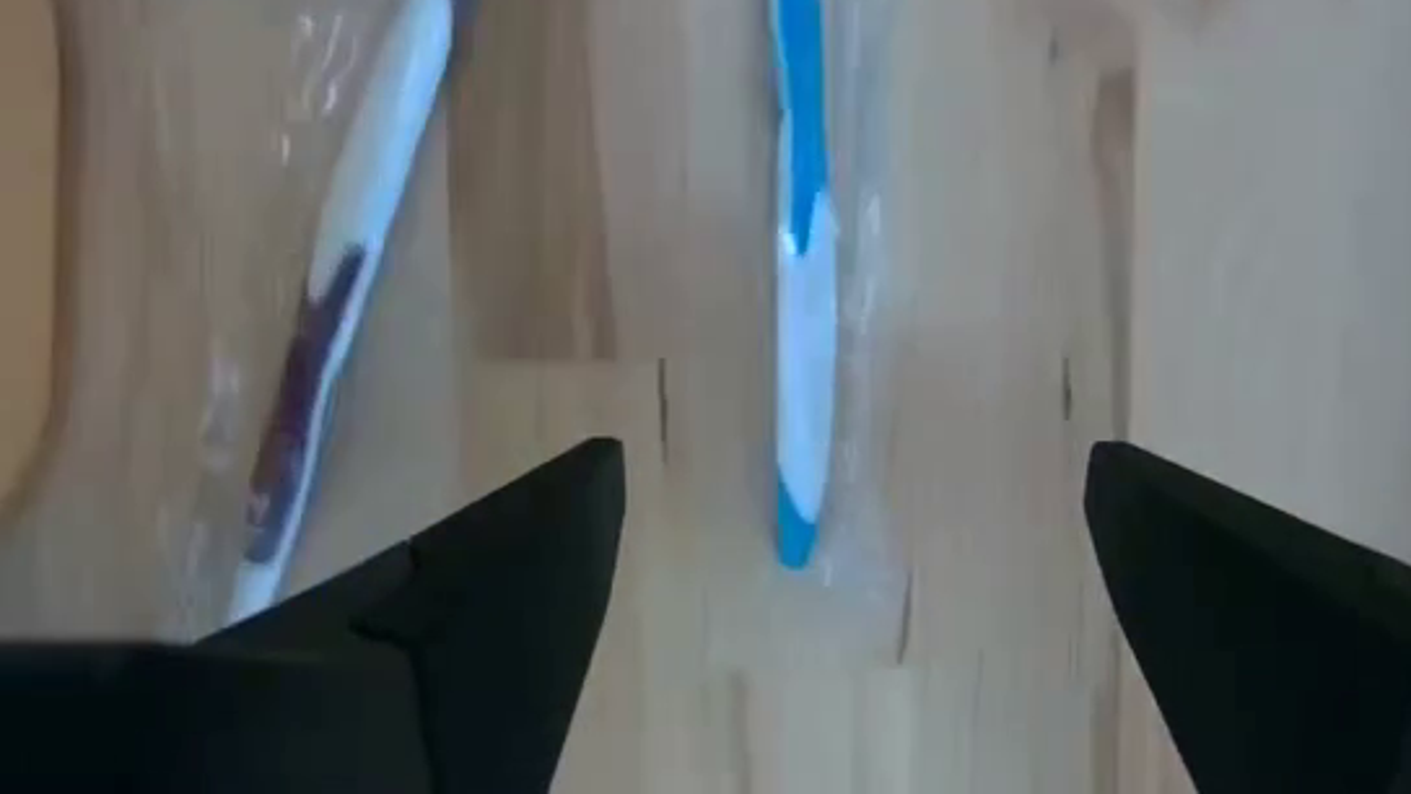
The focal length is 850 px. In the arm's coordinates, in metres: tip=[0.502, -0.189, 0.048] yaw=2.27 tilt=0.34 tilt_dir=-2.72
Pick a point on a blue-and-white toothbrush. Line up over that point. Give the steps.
Blue-and-white toothbrush: pixel (800, 273)
Where the gripper would land: (806, 420)
Gap right in the image: about -0.002 m
Gap up in the image: about 0.028 m
Image right, in the arm's axes = (cos(yaw), sin(yaw)) = (cos(2.27), sin(2.27)) = (-0.644, 0.765)
Image up, in the arm's axes = (-sin(yaw), cos(yaw)) = (-0.765, -0.644)
Move = gap right * image right + gap up * image up = -0.002 * (-0.644, 0.765) + 0.028 * (-0.765, -0.644) = (-0.020, -0.020) m
Target = tip + move = (0.502, -0.189) + (-0.020, -0.020) = (0.482, -0.209) m
Distance to move = sqrt((-0.020)^2 + (-0.020)^2) = 0.028 m
Lined up before the move (within 0.02 m)? 0.028 >= 0.02, so no
